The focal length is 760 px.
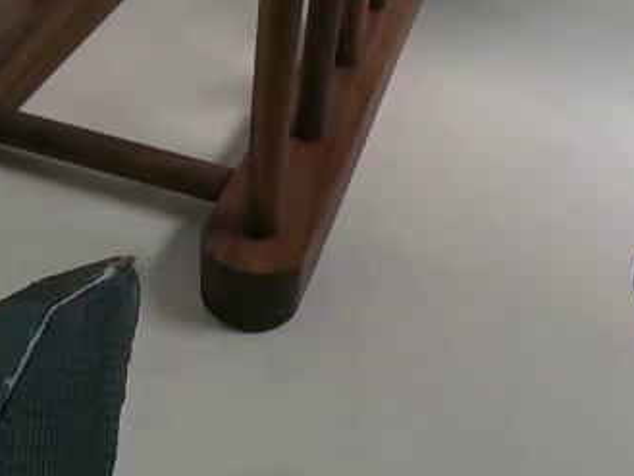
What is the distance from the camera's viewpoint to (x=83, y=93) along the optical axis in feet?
0.742

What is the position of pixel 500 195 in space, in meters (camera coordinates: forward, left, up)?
(0.214, -0.052, 0.012)

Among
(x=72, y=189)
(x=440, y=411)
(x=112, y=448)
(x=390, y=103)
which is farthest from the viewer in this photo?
(x=390, y=103)

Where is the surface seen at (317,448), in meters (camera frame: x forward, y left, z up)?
(0.153, 0.000, -0.042)

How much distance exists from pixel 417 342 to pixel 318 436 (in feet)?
0.111

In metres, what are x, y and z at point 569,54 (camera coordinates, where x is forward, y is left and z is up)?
(0.272, -0.091, 0.066)

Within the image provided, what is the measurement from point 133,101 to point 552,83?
0.455ft

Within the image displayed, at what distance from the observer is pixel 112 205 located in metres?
0.194

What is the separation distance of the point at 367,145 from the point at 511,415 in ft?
0.302

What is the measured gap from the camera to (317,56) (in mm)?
170

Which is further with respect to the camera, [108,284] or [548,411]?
[548,411]

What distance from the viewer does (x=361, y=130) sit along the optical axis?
0.660 ft

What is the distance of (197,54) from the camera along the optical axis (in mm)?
249

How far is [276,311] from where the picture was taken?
168 millimetres

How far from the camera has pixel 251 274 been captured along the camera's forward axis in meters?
0.159

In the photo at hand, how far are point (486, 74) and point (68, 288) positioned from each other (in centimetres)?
20.2

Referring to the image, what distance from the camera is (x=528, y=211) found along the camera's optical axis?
21.1 cm

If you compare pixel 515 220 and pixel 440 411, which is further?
pixel 515 220

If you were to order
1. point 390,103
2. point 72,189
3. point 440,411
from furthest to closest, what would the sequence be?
point 390,103, point 72,189, point 440,411

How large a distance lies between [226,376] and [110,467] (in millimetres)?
71

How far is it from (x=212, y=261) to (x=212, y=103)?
8.5 cm

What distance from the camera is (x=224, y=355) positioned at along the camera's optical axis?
165mm

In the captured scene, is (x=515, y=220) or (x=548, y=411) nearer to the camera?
(x=548, y=411)
